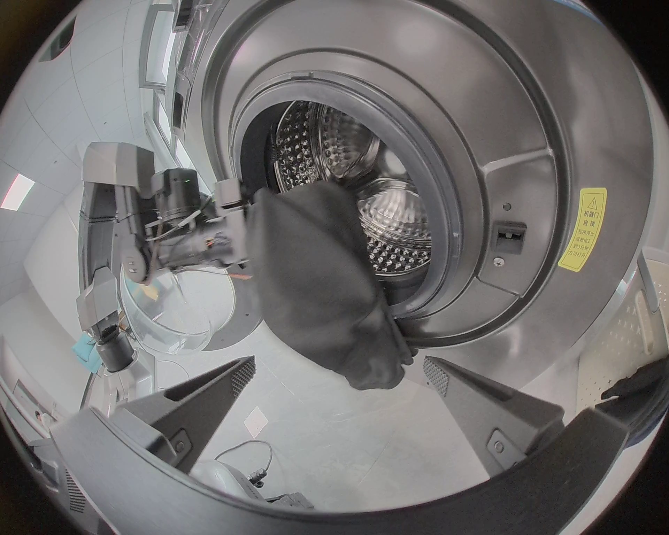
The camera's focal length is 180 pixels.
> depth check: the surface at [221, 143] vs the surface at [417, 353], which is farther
Between the surface at [417, 353] and the surface at [221, 143], the one that lies farther from the camera is the surface at [417, 353].
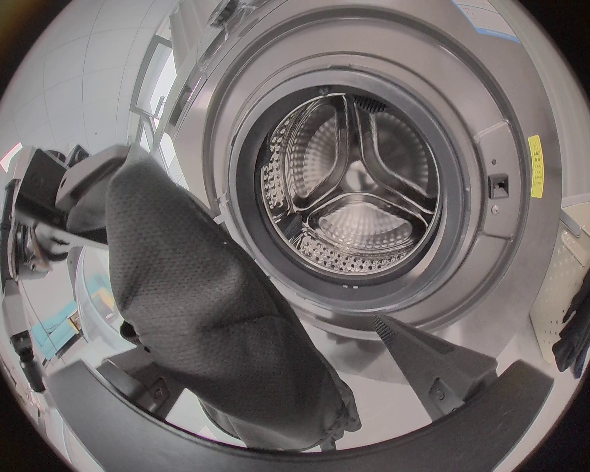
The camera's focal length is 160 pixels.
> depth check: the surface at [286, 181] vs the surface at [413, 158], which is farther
Between the surface at [413, 158] and the surface at [286, 181], the one that lies farther from the camera is the surface at [286, 181].
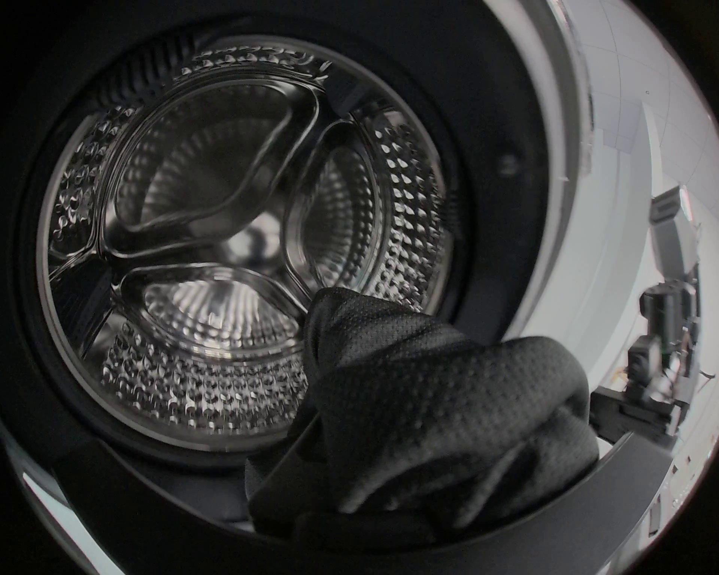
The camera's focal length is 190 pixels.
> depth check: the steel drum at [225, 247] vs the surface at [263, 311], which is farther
Between the surface at [263, 311] and the steel drum at [225, 247], the one that lies farther from the camera is the surface at [263, 311].
